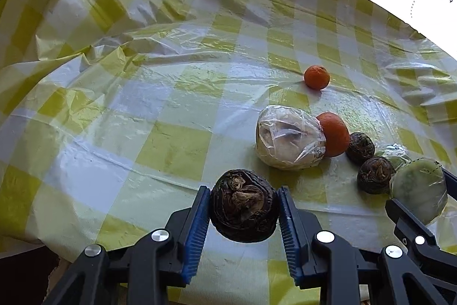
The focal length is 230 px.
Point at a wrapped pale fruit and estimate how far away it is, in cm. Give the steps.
Pixel: (290, 137)
Opposite edges: (255, 135), (326, 141)
Apparent size = √((326 - 255)² + (141 - 135)²) = 71 px
Actual size ≈ 6.3 cm
Depth = focal length · actual size / apparent size = 230 · 6.3 / 71 = 20.4 cm
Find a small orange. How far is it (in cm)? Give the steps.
Pixel: (317, 77)
Opposite edges: (307, 68), (326, 87)
Apparent size = √((326 - 307)² + (87 - 68)²) = 27 px
Actual size ≈ 3.9 cm
Depth = focal length · actual size / apparent size = 230 · 3.9 / 27 = 33.2 cm
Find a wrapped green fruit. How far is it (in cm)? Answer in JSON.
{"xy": [418, 190], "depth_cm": 14.3}
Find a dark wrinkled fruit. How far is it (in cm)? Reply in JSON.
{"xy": [244, 210], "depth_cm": 10.3}
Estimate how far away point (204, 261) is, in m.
0.13
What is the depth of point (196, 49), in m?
0.32
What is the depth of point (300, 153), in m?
0.19
